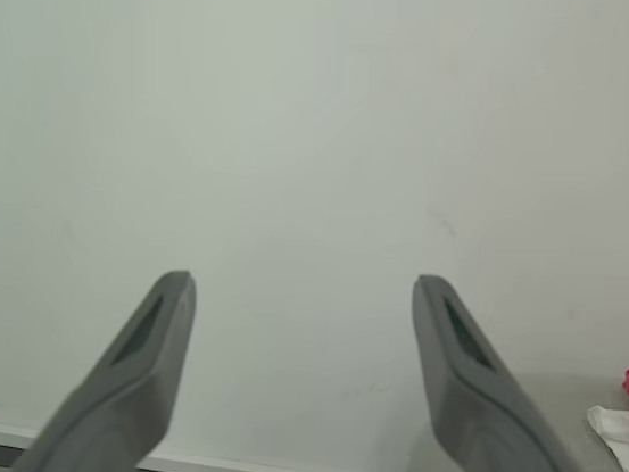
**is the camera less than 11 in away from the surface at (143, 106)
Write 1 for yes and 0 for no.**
0

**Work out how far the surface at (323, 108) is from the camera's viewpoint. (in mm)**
586

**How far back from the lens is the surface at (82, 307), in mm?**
685

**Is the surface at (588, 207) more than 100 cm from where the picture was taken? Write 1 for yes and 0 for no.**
0

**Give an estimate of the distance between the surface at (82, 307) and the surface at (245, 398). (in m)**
0.234

